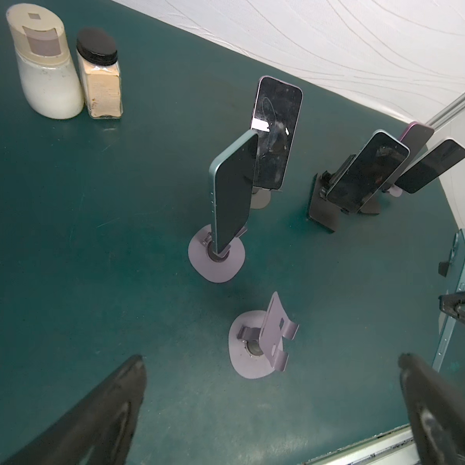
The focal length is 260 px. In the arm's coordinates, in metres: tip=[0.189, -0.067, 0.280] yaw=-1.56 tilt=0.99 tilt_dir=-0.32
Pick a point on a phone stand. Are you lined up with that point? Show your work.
Phone stand: at (270, 323)
Where the gripper would land, going straight down: (167, 363)
Gap right in the picture ≈ 0.089 m
Gap up in the picture ≈ 0.037 m
Picture right, in the arm's axes = (cos(yaw), sin(yaw)) = (cos(-1.56), sin(-1.56)) = (0.011, -1.000)
Picture up, in the arm's axes = (-sin(yaw), cos(yaw)) = (1.000, 0.011)
Move = gap right × picture right + gap up × picture up = 0.089 × (0.011, -1.000) + 0.037 × (1.000, 0.011) = (0.038, -0.089) m
Goal = tip + move = (0.189, -0.067) + (0.038, -0.089) = (0.227, -0.156) m
Distance to move = √(0.038² + (-0.089)²) = 0.097 m
Lined up (within 0.02 m)? 0.097 ≥ 0.02, so no
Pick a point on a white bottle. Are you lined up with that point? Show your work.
White bottle: at (50, 83)
Where the gripper would land, going straight down: (167, 363)
Gap right in the picture ≈ -0.190 m
Gap up in the picture ≈ 0.291 m
Picture right, in the arm's axes = (cos(yaw), sin(yaw)) = (cos(-1.56), sin(-1.56)) = (0.011, -1.000)
Picture up, in the arm's axes = (-sin(yaw), cos(yaw)) = (1.000, 0.011)
Move = gap right × picture right + gap up × picture up = -0.190 × (0.011, -1.000) + 0.291 × (1.000, 0.011) = (0.289, 0.193) m
Goal = tip + move = (0.189, -0.067) + (0.289, 0.193) = (0.478, 0.126) m
Distance to move = √(0.289² + 0.193²) = 0.348 m
Lined up (within 0.02 m)? 0.348 ≥ 0.02, so no
